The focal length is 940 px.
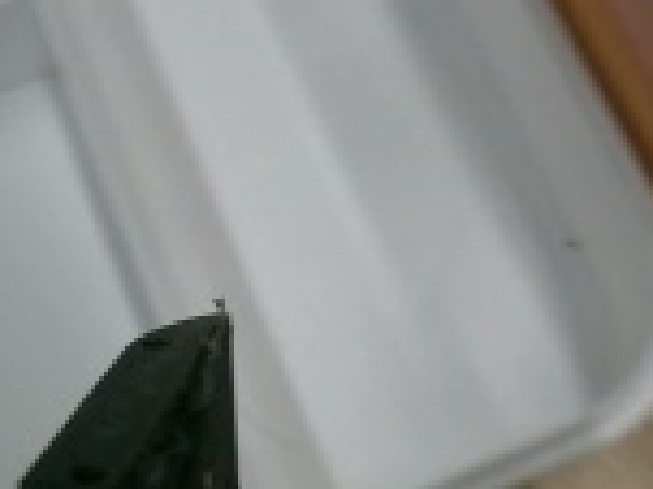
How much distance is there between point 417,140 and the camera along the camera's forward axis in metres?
0.18

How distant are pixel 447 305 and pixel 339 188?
31mm

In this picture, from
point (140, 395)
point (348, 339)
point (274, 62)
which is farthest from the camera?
point (274, 62)

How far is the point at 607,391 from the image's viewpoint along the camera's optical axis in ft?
0.54

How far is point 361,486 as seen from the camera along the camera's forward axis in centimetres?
16.3

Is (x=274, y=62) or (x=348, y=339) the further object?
(x=274, y=62)

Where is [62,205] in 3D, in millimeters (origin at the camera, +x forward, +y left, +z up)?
(187, 50, 7)

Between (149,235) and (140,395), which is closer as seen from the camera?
(140,395)

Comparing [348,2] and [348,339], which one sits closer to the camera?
[348,339]

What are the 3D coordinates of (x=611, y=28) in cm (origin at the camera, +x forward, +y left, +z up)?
(19.1, -5.8, 4.4)

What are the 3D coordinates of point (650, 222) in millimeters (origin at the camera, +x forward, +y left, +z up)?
(176, -62, 4)

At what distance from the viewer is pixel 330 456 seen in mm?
165

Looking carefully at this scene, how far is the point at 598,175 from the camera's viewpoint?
18.0cm

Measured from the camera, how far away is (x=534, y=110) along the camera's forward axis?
18.5cm

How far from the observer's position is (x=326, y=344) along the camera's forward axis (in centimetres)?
17.2

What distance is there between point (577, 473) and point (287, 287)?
0.06 meters

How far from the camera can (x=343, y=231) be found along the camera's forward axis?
17.9cm

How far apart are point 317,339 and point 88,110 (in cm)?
6.5

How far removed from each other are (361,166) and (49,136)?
0.06 metres

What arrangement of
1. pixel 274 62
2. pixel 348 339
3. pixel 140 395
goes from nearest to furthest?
pixel 140 395
pixel 348 339
pixel 274 62

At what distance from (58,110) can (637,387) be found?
124 mm

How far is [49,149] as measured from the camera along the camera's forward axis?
19.2cm

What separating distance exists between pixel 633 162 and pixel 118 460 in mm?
136
